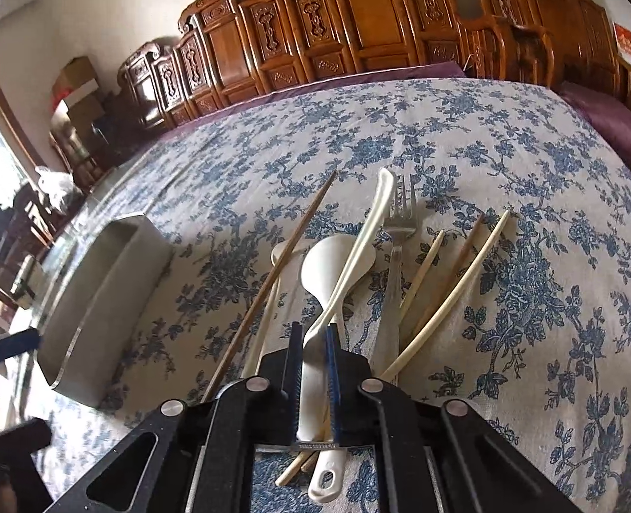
I need to know which of the tablecloth at <538, 320> and the fork at <400, 226> is farther from the camera. My answer is the fork.
How far apart are the fork at <400, 226> and the white spoon at <329, 275> in real space, point to point? A rough figure will do. About 8cm.
Compute the depth of the white spoon at <329, 275> in camera coordinates. A rough figure will do. Roughly 16cm from the viewpoint.
Does the spot at <370, 434> or the spot at <388, 285> sit farther from the camera? It would be the spot at <388, 285>.
What's the depth of the spot at <168, 205> in this frame? A rough figure will do. About 37cm.
I'd like the distance from the camera to the spot at <114, 148>. A rough figure will do. Roughly 134cm.
Identify whichever of the spot at <501, 237> and the spot at <340, 362> lies farther from the camera. The spot at <501, 237>, I'd say.
